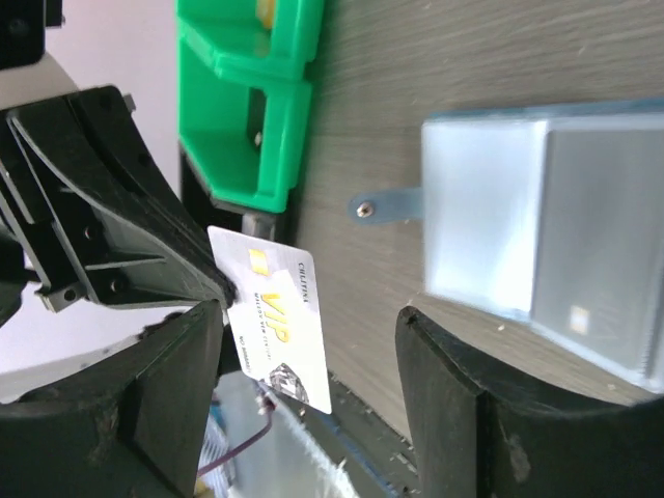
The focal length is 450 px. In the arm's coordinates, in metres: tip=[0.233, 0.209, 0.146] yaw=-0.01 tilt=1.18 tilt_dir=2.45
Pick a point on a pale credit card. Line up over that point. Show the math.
Pale credit card: pixel (271, 269)
Spot straight below the gripper: (531, 264)
Gap right in the image ~ -0.032 m
Gap up in the image ~ 0.006 m
Image right, in the arm's axes = (cos(yaw), sin(yaw)) = (cos(-0.01), sin(-0.01)) = (1.000, -0.010)
Image up, in the arm's axes = (-sin(yaw), cos(yaw)) = (0.010, 1.000)
Move = gap right * image right + gap up * image up = -0.032 * (1.000, -0.010) + 0.006 * (0.010, 1.000) = (-0.032, 0.006) m
Target = tip + move = (0.233, 0.209) + (-0.032, 0.006) = (0.201, 0.215) m
Distance to move = sqrt((-0.032)**2 + 0.006**2) = 0.033 m
Already lined up (within 0.02 m)? 0.033 >= 0.02, so no
